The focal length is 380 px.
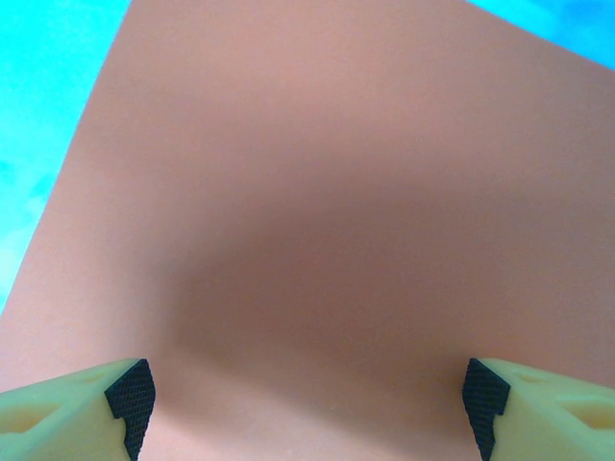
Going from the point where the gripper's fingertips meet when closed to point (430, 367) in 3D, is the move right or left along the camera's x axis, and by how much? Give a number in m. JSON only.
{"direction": "right", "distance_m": 0.031}

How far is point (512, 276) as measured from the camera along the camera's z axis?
3.62 inches

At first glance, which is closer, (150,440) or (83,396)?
(83,396)

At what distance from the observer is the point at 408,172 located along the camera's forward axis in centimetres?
9.2

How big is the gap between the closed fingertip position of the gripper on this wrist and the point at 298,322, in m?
0.014

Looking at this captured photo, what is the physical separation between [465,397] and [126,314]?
3.64 inches

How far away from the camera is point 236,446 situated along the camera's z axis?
0.104m

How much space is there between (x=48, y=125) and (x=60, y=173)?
0.013 meters

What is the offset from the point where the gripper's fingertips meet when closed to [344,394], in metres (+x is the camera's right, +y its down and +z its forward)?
(0.009, 0.007, 0.006)

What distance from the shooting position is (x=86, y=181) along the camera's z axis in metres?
0.102

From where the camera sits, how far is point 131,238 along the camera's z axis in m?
0.102

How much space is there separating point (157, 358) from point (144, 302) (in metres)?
0.016

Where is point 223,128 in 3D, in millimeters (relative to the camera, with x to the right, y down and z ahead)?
(-22, -27, 97)

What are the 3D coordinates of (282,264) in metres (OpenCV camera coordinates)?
(-0.007, 0.008, 0.098)

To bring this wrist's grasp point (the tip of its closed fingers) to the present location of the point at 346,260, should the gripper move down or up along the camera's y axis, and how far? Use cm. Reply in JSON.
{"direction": "up", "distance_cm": 2.9}

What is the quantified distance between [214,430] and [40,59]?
11.2 cm

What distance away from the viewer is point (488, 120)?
8.9cm

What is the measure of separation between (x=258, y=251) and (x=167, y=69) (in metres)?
0.052

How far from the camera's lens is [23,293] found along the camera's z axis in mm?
107

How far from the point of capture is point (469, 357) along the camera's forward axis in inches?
3.72

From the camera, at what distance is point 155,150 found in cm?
9.9

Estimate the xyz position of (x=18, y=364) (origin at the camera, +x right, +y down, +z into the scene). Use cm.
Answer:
(-8.5, 3.8, 10.9)

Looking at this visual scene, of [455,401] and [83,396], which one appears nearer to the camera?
[83,396]

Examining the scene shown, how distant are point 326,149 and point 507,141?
4.3 cm
